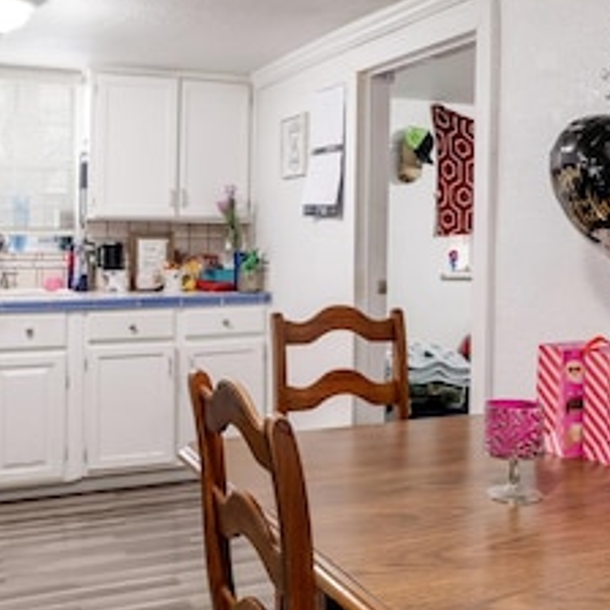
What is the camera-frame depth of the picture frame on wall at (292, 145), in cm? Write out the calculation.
Opposite edges: (293, 115), (294, 179)
True size parallel to the image plane ≈ 31.4 cm
Size in the image = √((294 - 293)² + (179 - 115)²) = 64 px
Focal length ≈ 850 px
Depth = focal length × true size / size in the image = 850 × 31.4 / 64 = 417.0 cm
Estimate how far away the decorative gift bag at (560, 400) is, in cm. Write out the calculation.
Opposite edges: (560, 342), (558, 457)
True size parallel to the image plane ≈ 26.3 cm
Size in the image = √((560 - 558)² + (457 - 342)²) = 115 px
Depth = focal length × true size / size in the image = 850 × 26.3 / 115 = 194.4 cm
